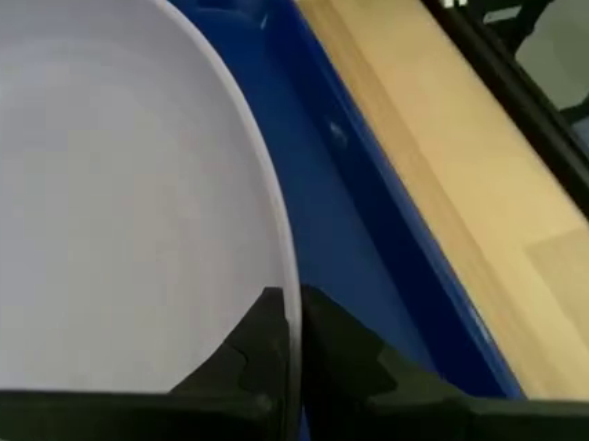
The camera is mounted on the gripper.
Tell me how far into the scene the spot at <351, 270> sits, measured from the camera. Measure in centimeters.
about 22.6 cm
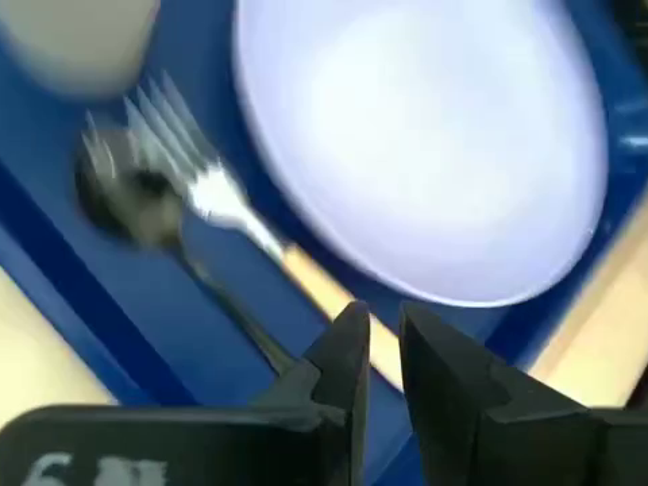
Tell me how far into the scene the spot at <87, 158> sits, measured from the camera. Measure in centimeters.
about 18.3 cm
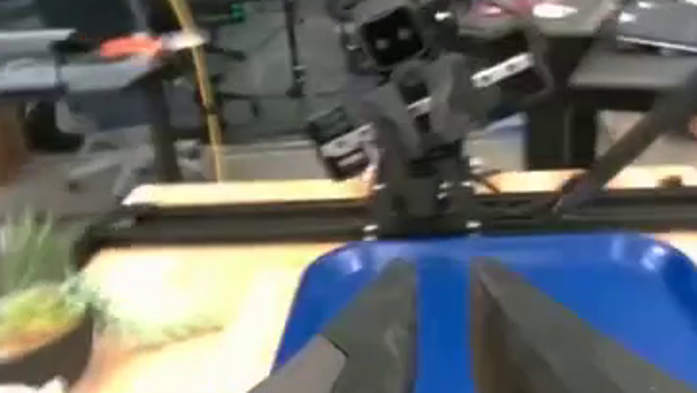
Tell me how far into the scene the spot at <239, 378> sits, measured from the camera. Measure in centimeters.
about 49.2 cm
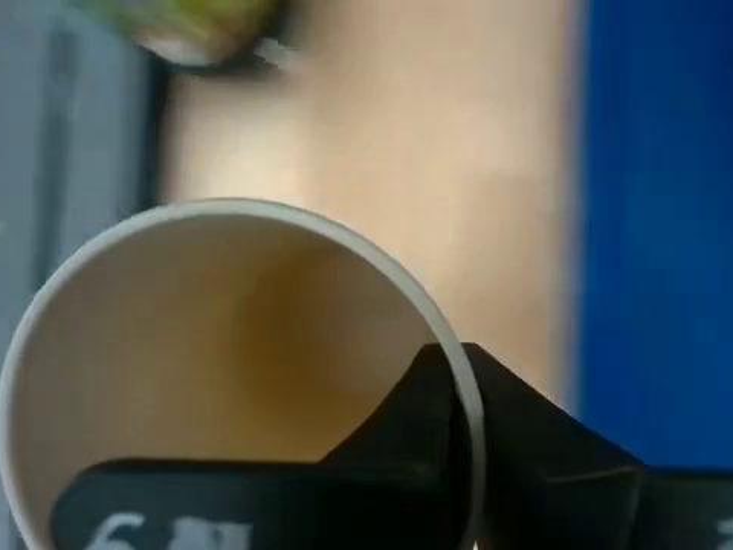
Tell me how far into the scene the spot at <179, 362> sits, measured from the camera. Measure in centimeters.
about 13.6 cm
